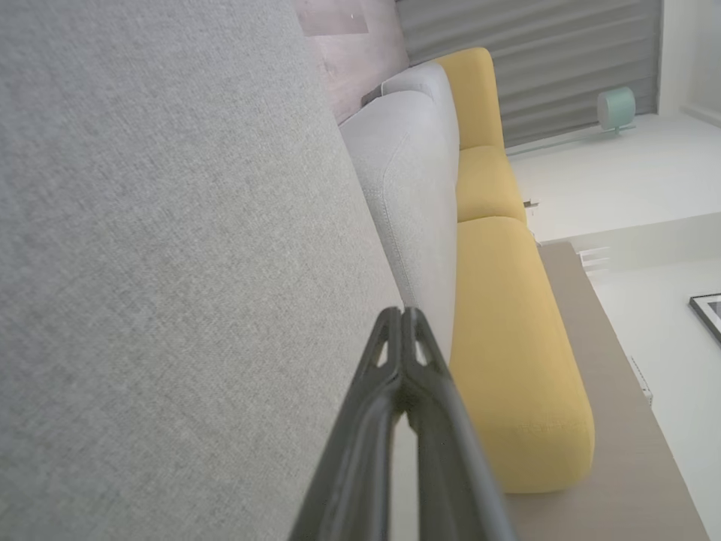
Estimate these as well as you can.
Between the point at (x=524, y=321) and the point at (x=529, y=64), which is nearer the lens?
The point at (x=524, y=321)
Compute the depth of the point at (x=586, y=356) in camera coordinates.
48.0 in
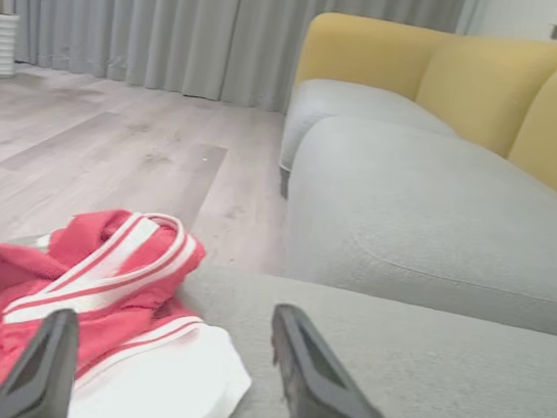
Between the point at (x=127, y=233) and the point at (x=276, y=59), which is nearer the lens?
The point at (x=127, y=233)
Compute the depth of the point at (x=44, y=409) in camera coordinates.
2.8 in
